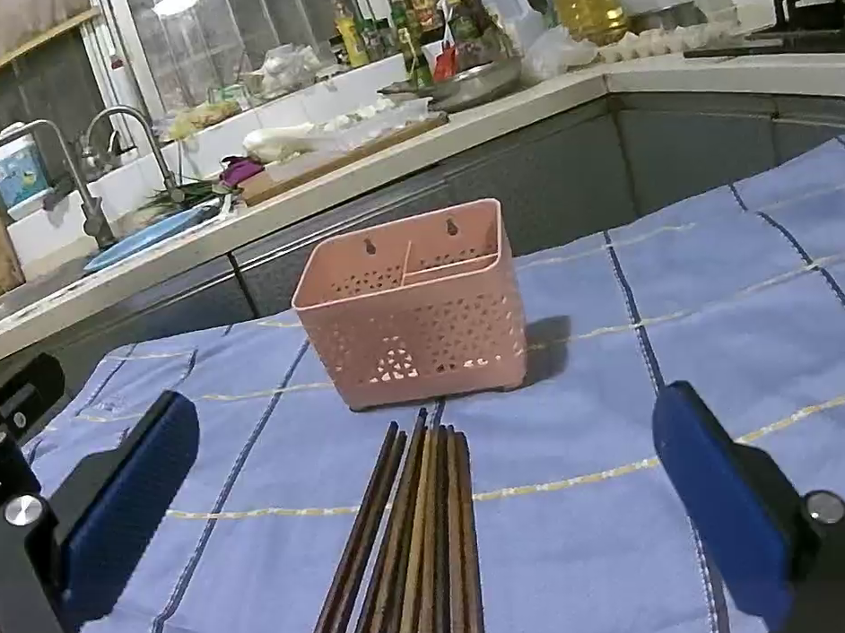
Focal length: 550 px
Q1. If you stood in front of the camera looking at it, would the blue checked cloth @ 759,346 be on your left?
A) no B) yes
A1. B

Q2. If this photo were placed immediately to the right of another photo, would the blue checked cloth @ 759,346 be closer to the join than to this photo's outer edge?
A) no B) yes
A2. A

